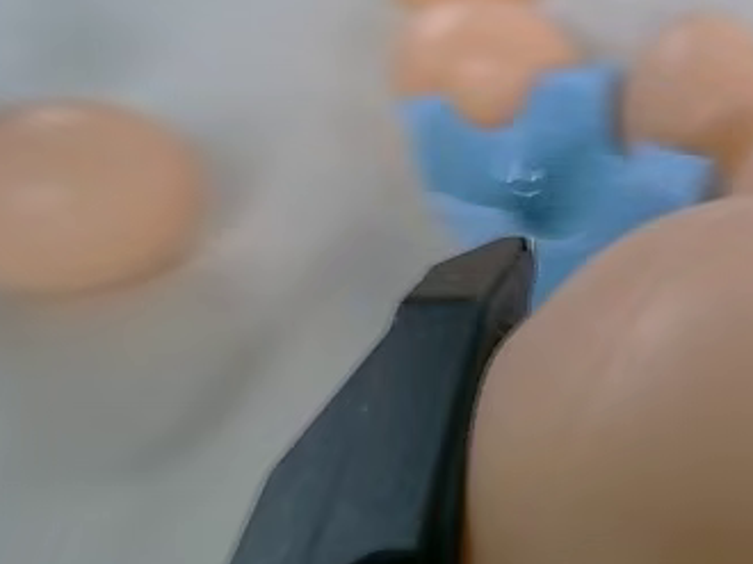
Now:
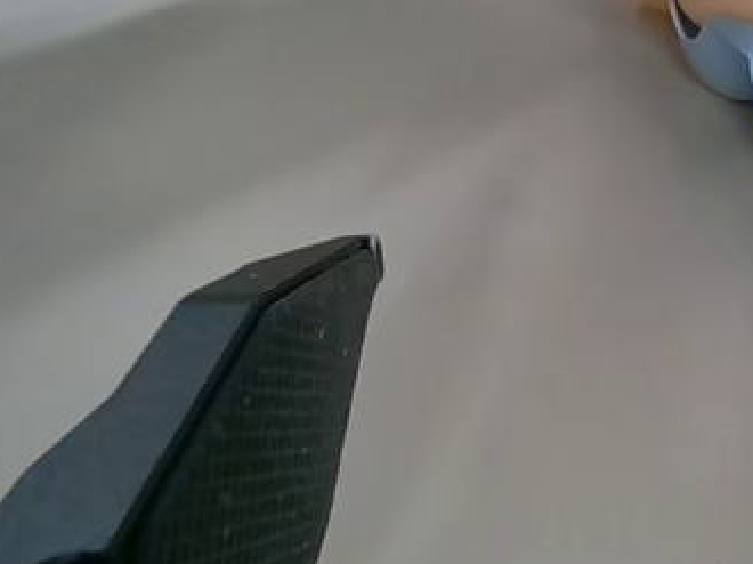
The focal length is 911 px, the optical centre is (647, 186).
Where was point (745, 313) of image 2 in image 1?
out of view
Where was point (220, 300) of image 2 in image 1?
on the gripper
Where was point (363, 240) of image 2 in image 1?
on the gripper
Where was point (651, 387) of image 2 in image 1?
out of view
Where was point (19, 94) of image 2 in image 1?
out of view
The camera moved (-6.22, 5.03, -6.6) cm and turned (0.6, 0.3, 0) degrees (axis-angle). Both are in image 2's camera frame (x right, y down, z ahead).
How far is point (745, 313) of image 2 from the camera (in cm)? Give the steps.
In image 1: out of view, so can't triangulate
Estimated depth ≈ 21.2 cm
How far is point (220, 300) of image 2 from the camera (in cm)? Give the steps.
In image 1: it moves with the camera, so can't triangulate
Estimated depth ≈ 7.5 cm
